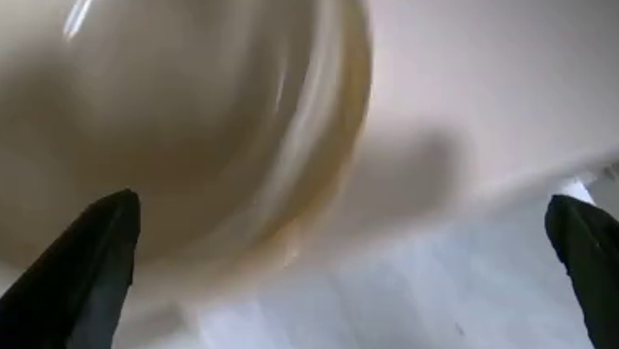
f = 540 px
Query: Point <490, 320> or point <578, 57>, farther from camera?
Result: Point <490, 320>, I'd say.
Query: Point <270, 331> or point <454, 204>, farther from camera?
Result: Point <270, 331>, I'd say.
Query: Point <556, 316> or point <374, 179>, farther from camera?
Result: Point <556, 316>, I'd say.
Query: is point <407, 30> closer than 0.12 m to the camera
(Y/N)
Result: N
Query: Taking depth into account, what's the distance between point <490, 320> and point <270, 331>?
Result: Around 0.260 m.
Query: what is distance between point <454, 204> and point <556, 316>
Result: It's about 0.438 m.
Query: Find the real distance, not the image one, between point <407, 30> and point <374, 179>.
Result: Straight line: 0.062 m.
